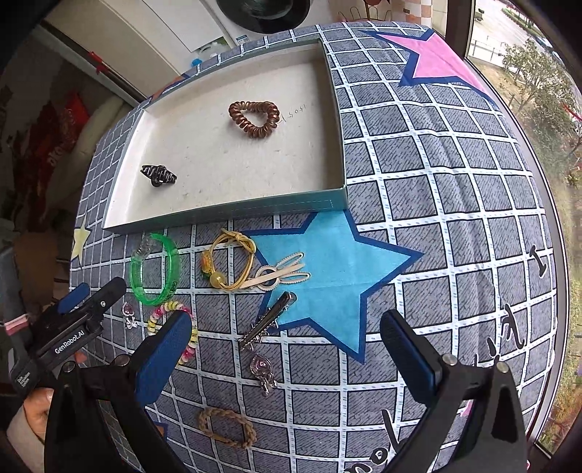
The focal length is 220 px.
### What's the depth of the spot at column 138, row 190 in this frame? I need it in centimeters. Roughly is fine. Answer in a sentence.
The camera sees the spot at column 138, row 190 at a depth of 25 cm.

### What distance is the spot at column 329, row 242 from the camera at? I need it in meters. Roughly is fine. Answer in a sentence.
The distance between the lens and the spot at column 329, row 242 is 0.16 m.

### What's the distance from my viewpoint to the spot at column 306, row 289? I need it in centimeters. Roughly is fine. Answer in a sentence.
The camera is separated from the spot at column 306, row 289 by 16 cm.

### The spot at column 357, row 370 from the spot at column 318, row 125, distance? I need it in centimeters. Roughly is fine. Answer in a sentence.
distance from the spot at column 357, row 370 to the spot at column 318, row 125 is roughly 20 cm

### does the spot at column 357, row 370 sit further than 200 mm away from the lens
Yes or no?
No.

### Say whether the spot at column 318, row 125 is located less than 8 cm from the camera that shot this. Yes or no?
No.

